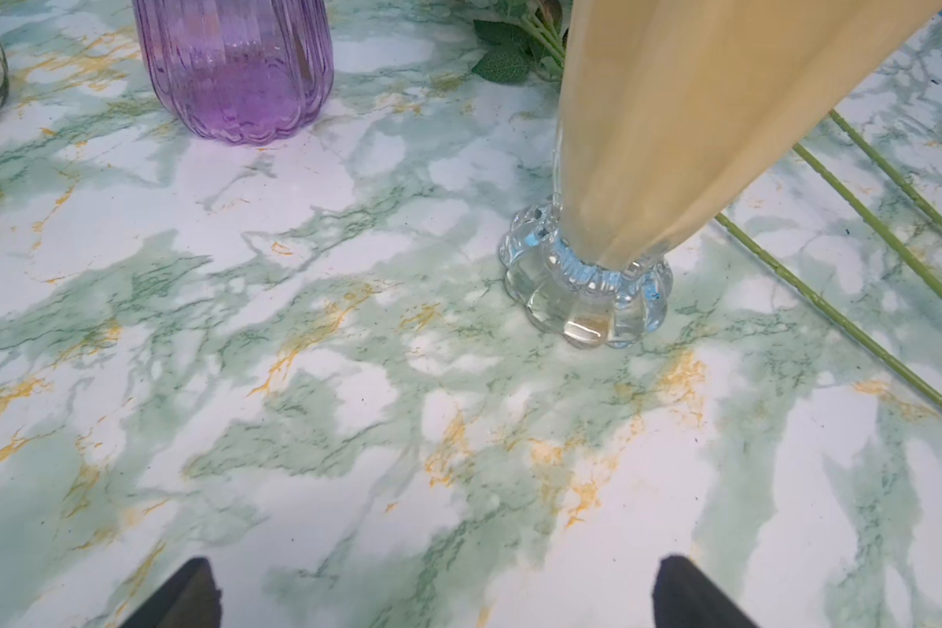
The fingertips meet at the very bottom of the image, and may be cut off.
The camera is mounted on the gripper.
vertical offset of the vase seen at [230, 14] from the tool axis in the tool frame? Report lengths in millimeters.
You'd move 82 mm up.
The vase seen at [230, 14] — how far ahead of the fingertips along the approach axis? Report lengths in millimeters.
About 237 mm, forward only.
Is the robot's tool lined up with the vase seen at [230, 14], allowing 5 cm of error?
no
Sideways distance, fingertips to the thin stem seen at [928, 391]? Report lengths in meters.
I'd say 0.254 m to the right.
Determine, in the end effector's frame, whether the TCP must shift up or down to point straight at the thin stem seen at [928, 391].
You'd move down.
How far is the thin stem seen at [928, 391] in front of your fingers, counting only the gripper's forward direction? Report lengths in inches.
6.0 in.
